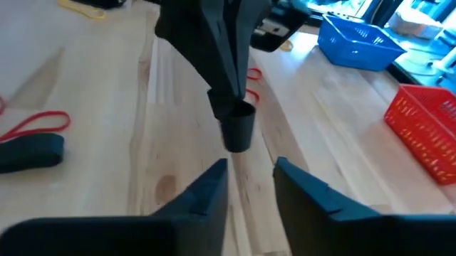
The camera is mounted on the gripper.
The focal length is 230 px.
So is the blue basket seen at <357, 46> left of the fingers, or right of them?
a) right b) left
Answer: a) right
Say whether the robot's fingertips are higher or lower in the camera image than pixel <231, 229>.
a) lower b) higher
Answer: b) higher
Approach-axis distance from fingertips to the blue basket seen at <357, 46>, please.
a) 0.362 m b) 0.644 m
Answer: a) 0.362 m
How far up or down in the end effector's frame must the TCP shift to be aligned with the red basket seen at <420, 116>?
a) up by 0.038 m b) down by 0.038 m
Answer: b) down by 0.038 m
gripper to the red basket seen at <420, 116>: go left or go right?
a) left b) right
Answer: b) right
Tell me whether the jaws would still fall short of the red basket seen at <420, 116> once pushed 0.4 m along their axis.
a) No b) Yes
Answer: a) No
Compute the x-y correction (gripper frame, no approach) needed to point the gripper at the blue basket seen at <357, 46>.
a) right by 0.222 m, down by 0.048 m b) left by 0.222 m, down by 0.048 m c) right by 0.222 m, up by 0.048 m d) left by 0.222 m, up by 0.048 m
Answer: c) right by 0.222 m, up by 0.048 m
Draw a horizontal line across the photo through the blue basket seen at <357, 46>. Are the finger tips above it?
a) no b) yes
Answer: a) no
